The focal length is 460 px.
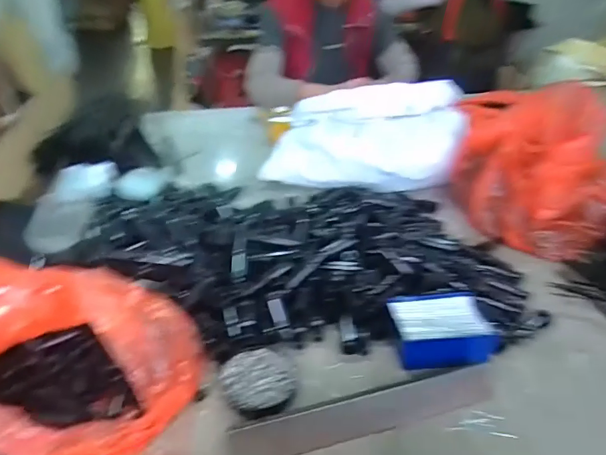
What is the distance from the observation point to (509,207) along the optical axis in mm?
775

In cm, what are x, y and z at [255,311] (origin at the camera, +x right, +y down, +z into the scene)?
(-5.8, 10.3, 56.6)

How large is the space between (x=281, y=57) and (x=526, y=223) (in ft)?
3.219

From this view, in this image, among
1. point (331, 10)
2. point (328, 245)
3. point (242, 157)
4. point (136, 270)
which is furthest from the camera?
point (331, 10)

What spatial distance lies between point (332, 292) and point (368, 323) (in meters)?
0.058

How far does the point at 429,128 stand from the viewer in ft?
2.835

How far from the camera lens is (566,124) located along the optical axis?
0.828 metres

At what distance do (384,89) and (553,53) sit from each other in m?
1.706

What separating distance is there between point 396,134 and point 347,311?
421 mm

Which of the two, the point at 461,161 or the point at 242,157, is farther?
the point at 242,157

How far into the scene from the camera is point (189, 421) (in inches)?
18.21

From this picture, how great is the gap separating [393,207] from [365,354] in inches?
13.60

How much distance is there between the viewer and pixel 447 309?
1.844 feet

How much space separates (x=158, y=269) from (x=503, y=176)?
1.907 ft

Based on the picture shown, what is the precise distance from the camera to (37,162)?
0.870 metres

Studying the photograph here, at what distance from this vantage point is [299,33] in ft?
4.860

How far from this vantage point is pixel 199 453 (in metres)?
0.438

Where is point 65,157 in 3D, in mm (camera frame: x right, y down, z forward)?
(-460, -135, 890)

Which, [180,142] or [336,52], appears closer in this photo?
[180,142]

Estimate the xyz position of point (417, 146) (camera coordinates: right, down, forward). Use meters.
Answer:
(0.216, -0.152, 0.865)

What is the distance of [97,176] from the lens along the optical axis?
0.837 meters

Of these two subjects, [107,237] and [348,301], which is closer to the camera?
[348,301]

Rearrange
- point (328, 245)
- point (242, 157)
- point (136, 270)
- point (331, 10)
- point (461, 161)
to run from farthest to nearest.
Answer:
point (331, 10) → point (242, 157) → point (461, 161) → point (328, 245) → point (136, 270)
